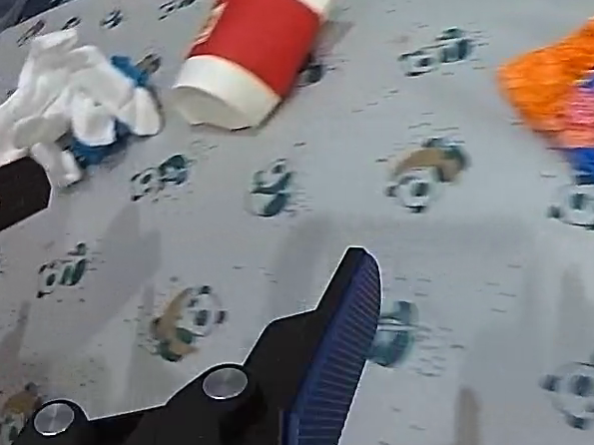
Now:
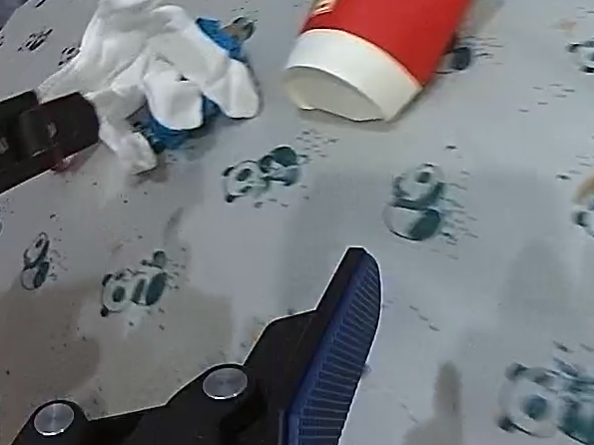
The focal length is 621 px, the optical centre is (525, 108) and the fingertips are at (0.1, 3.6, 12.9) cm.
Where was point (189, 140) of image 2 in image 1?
[106, 156]
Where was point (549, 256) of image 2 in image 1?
[365, 223]
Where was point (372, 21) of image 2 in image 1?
[239, 47]
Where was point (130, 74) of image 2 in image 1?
[58, 105]
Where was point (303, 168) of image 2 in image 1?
[190, 169]
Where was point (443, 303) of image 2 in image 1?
[283, 263]
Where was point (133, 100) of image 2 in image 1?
[59, 124]
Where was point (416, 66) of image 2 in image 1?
[276, 82]
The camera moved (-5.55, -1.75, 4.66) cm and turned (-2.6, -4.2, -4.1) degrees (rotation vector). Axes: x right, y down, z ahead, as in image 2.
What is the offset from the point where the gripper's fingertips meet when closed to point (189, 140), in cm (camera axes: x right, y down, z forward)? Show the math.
Same point in image 1: (106, 156)
Lens distortion: large, but it mostly cancels out here
Corrected for the turn = (106, 156) rotated by (2.6, 4.2, 4.1) degrees = (168, 99)
Parallax in y = 99 − 140 = -41 px
Pixels from centre = 99 − 108 = -9 px
Depth = (focal length × move down − pixels from centre × move ahead) ÷ parallax = (621 × (-1.75) − (-9) × 4.66) ÷ (-41) = (-1086.75 − (-41.94)) ÷ (-41) = -1044.81 ÷ (-41) = 25.5 cm
Right of the camera ≈ -15.4 cm
Down from the camera ≈ 1.5 cm
Offset = (right, down, depth) − fingertips = (-15.4, 1.5, 25.5) − (0.1, 3.6, 12.9) = (-15.5, -2.1, 12.6) cm
Is that point where the fingertips would close? no
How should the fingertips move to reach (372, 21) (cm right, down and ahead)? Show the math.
Same point in image 1: (239, 47)
Lens distortion: too large to triangulate
Depth ≈ 23.4 cm
Right of the camera ≈ -5.9 cm
Down from the camera ≈ -3.4 cm
Offset = (right, down, depth) − fingertips = (-5.9, -3.4, 23.4) − (0.1, 3.6, 12.9) = (-6.0, -7.0, 10.5) cm
Is that point where the fingertips would close? no
